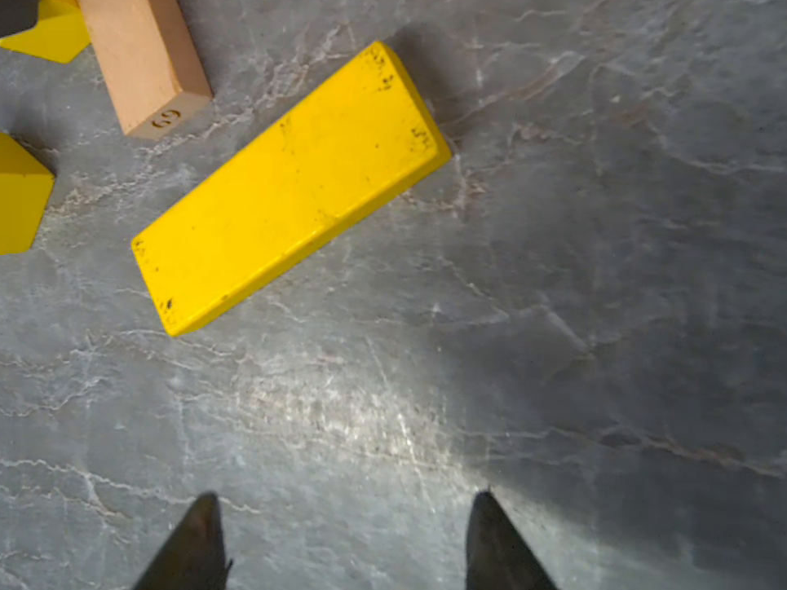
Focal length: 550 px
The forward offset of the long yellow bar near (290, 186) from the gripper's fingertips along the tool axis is 6.3 cm.
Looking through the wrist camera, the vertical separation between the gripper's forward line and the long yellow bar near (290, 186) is 3.3 cm up.
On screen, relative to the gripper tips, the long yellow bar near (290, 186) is higher.
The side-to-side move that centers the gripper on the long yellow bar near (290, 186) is 1.3 cm to the left.
